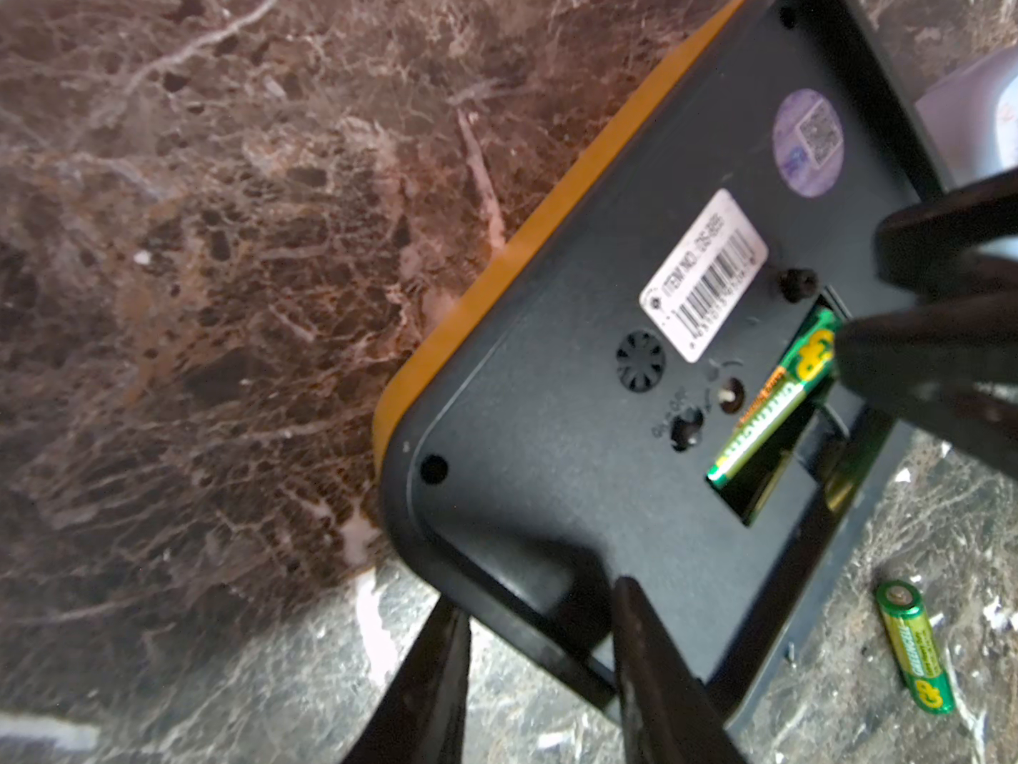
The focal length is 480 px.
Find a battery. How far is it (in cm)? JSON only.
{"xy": [899, 597], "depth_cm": 17.5}
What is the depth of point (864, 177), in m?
0.119
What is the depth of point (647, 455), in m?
0.098
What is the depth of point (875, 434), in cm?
11.8
